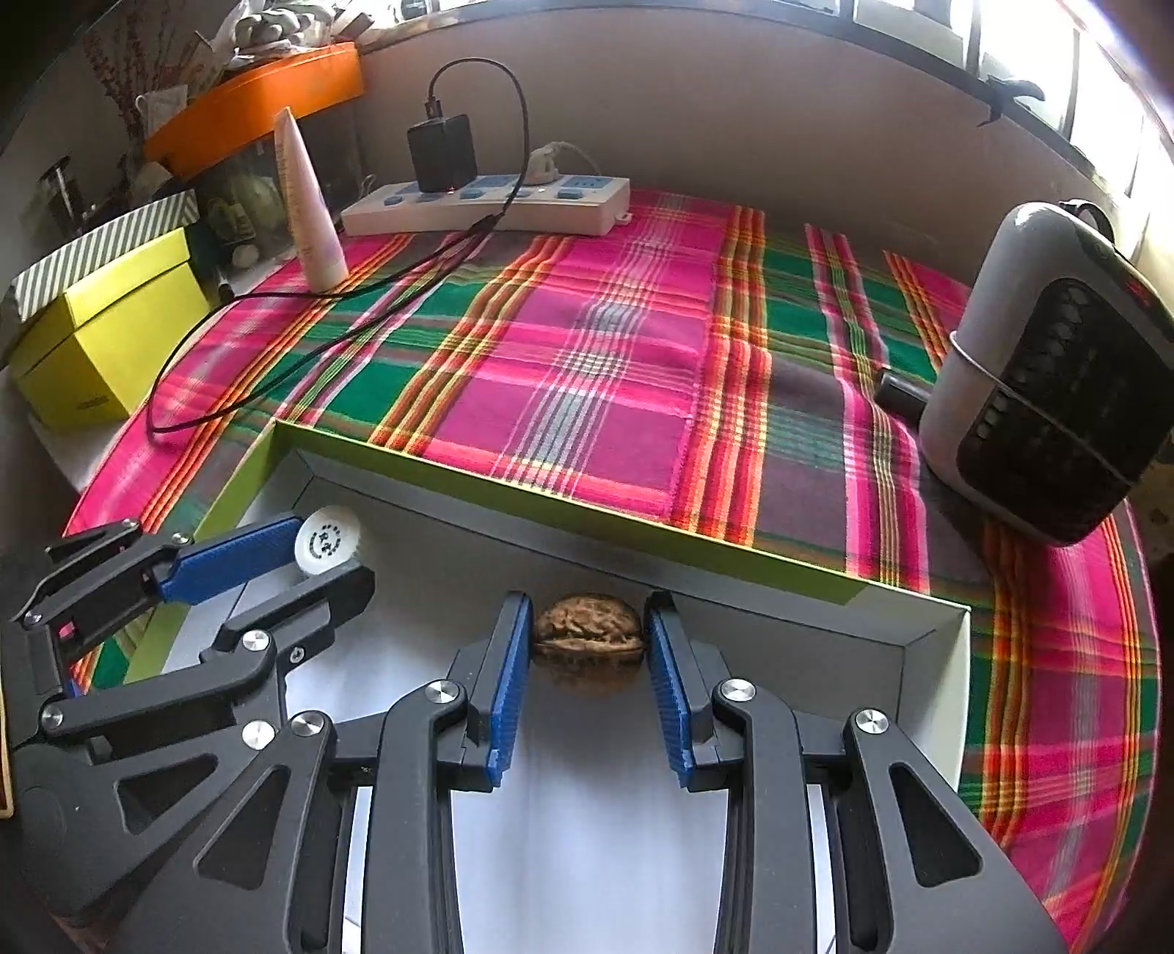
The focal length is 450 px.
1. Seen from the wrist camera, is moving the white cap at (328, 538) toward the walnut at (588, 641) a move to the right or to the left?
Right.
2. Quick one: the walnut at (588, 641) narrower than 6 cm? (Y/N)
Y.
